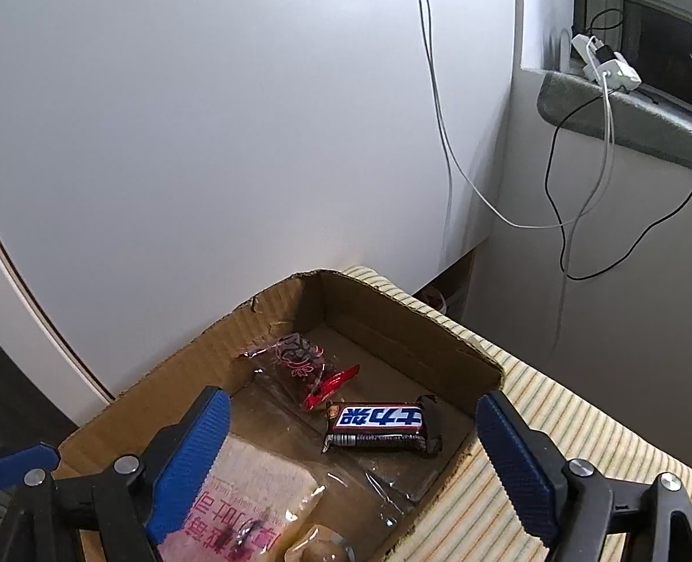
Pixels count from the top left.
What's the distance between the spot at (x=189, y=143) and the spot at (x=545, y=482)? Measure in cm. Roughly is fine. 25
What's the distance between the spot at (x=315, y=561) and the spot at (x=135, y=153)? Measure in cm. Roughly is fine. 26
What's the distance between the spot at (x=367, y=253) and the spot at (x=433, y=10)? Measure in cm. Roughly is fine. 29
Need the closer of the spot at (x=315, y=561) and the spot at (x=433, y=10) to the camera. spot at (x=315, y=561)
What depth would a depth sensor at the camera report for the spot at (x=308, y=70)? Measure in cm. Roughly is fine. 24
